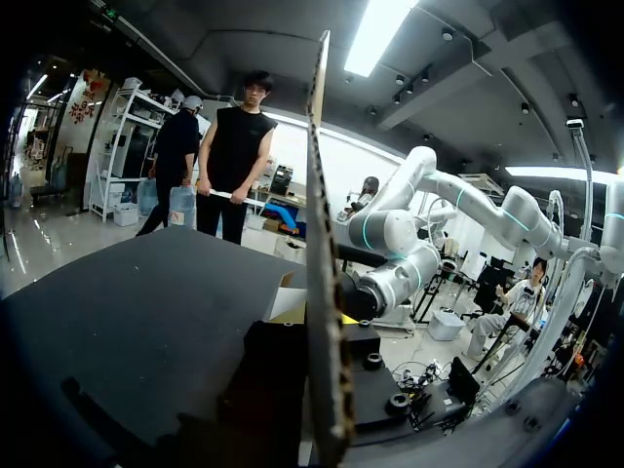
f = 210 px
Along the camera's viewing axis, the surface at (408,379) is 105 cm out.
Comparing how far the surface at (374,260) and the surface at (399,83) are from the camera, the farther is the surface at (399,83).
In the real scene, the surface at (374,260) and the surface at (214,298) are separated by 119 cm, point to point.
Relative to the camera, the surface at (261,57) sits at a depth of 281 cm.
